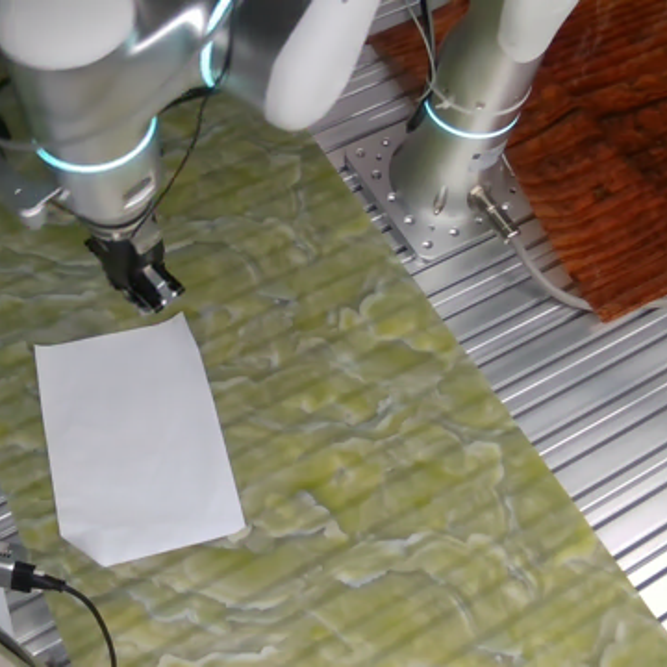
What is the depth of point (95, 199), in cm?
70.5
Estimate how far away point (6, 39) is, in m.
0.560
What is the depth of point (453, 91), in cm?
103.7
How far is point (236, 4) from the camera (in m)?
0.607
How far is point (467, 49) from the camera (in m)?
0.981
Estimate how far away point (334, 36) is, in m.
0.597
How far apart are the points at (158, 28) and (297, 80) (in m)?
0.103
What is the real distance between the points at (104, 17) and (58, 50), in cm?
3.7
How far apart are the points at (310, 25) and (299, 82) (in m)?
0.039
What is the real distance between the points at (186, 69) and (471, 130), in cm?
54.3
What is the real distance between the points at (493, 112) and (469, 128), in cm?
3.9
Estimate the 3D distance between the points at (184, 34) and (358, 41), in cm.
12.7
